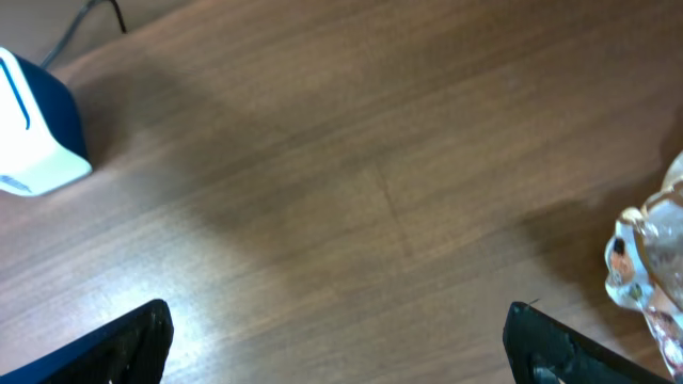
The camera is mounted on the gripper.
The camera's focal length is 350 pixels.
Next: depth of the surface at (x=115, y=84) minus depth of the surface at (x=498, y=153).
9.3cm more distance.
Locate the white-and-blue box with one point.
(x=31, y=127)
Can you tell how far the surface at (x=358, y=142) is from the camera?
It's roughly 33.5cm from the lens.
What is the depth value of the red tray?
The camera can't see the red tray from here.
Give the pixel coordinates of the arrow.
I can't see the arrow here.
